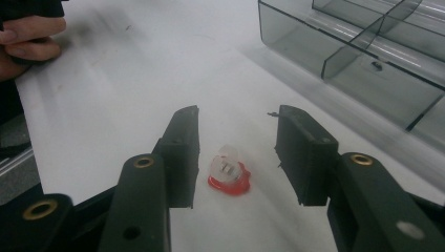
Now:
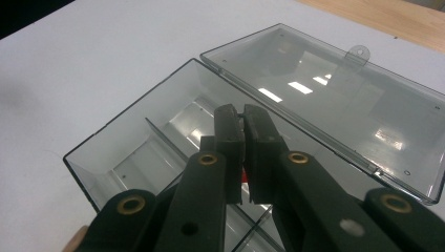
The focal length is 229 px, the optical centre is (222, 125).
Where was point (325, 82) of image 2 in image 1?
out of view
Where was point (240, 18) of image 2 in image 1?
out of view
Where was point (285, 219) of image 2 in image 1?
on the gripper
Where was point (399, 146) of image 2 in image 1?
out of view
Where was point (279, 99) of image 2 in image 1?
out of view
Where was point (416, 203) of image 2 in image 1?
on the gripper
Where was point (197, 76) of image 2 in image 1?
out of view
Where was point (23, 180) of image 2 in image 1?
[181, 55]
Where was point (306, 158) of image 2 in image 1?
on the gripper
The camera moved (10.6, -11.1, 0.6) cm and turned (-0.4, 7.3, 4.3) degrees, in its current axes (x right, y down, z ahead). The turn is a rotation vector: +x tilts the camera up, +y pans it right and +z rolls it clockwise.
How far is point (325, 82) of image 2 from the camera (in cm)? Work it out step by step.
Same point in image 1: out of view, so can't triangulate
Depth by eye ≈ 21.7 cm
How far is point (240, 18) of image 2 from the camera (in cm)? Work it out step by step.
Same point in image 1: out of view, so can't triangulate
Depth by eye ≈ 28.2 cm
